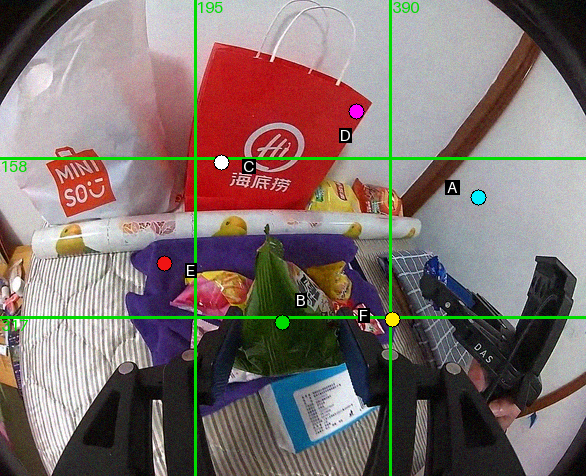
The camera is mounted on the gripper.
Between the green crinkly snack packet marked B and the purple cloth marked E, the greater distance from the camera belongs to the purple cloth.
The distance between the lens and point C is 0.281 m.
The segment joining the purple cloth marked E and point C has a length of 0.155 m.
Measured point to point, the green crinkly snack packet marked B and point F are 0.322 m apart.
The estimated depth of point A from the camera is 0.483 m.
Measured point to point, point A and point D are 0.527 m apart.
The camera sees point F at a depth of 0.350 m.
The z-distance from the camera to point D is 0.263 m.
